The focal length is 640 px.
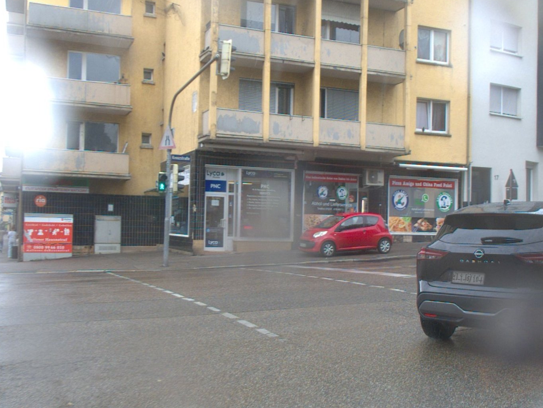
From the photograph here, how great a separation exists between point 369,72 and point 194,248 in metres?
9.54

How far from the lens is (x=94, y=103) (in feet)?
89.7

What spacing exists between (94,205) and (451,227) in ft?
77.5

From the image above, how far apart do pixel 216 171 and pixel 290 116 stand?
3.56 meters

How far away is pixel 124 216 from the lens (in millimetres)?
28884

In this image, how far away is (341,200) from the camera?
2856 cm

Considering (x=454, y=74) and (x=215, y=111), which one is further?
(x=454, y=74)

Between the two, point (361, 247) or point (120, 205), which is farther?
point (120, 205)

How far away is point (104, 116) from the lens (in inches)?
1128

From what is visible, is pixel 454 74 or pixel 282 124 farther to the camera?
pixel 454 74

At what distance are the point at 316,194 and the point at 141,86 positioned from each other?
9861mm

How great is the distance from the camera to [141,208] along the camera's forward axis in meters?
29.2

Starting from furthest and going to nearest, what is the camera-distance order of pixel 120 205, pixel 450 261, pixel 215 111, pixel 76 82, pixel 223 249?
pixel 120 205
pixel 76 82
pixel 223 249
pixel 215 111
pixel 450 261

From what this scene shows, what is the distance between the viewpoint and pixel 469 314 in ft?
21.2

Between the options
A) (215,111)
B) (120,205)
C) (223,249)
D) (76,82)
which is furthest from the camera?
(120,205)

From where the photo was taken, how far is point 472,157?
28.9 metres

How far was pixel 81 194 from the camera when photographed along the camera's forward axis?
28.1m

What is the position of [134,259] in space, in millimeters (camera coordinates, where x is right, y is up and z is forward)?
(-5025, -1924, 23289)

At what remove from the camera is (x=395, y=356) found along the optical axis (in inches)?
271

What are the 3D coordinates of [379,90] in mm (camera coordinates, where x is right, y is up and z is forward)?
(4531, 4519, 27118)

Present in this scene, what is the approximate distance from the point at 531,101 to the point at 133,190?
1940 cm

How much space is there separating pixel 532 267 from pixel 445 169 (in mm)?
22343

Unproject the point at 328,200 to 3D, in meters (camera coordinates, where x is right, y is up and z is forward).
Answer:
(2.86, 0.16, 32.33)
